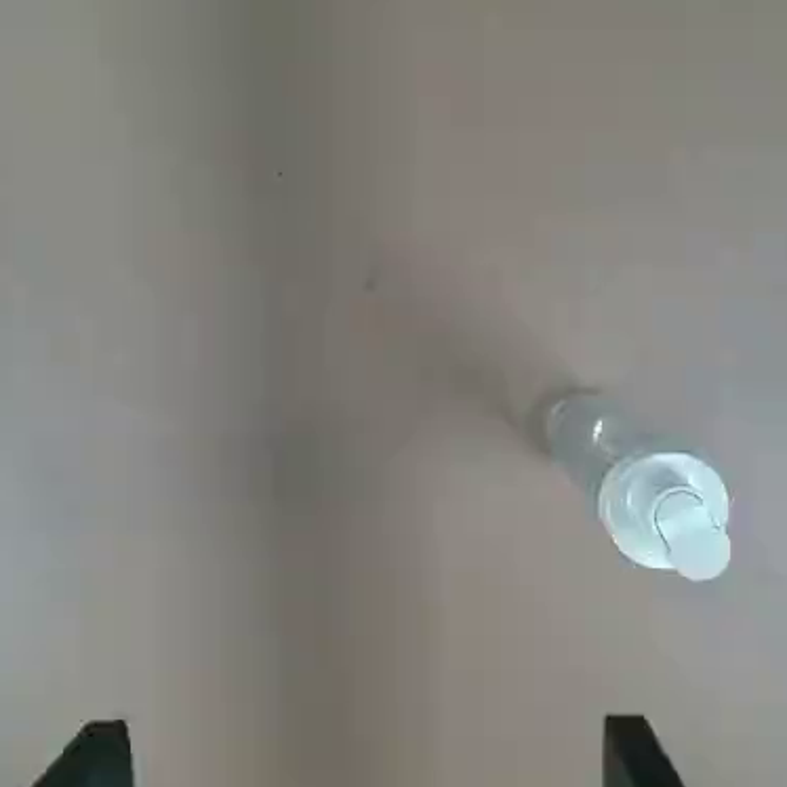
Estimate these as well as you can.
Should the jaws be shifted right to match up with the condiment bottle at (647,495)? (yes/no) yes
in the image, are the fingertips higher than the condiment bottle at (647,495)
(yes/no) no
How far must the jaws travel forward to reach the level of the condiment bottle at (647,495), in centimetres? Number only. 23.9
